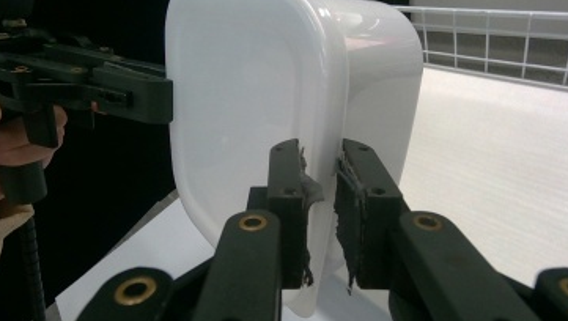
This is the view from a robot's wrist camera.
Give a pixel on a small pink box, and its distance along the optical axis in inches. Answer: I'd need a view that shows the small pink box, and this one doesn't.
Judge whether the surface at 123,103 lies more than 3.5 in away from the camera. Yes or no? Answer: yes
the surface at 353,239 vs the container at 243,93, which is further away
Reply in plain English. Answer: The container at 243,93 is the farther one.
